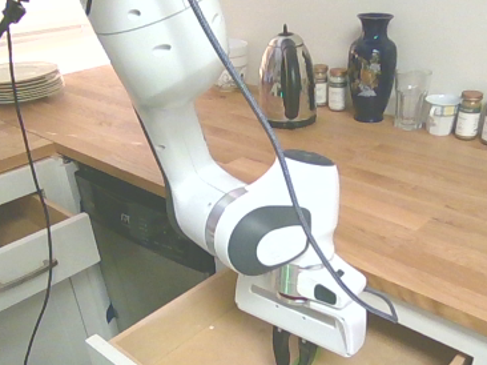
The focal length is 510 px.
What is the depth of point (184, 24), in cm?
40.1
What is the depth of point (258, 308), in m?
0.737
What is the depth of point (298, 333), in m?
0.717
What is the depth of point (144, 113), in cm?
51.0
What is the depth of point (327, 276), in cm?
64.7
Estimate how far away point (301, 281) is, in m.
0.642
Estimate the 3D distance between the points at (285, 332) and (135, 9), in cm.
47.4
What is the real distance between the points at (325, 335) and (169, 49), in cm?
41.3
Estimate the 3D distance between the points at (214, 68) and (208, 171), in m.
0.198
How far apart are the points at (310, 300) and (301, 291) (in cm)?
2.1
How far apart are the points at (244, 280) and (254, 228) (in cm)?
20.4
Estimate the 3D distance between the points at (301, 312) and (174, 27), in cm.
40.6
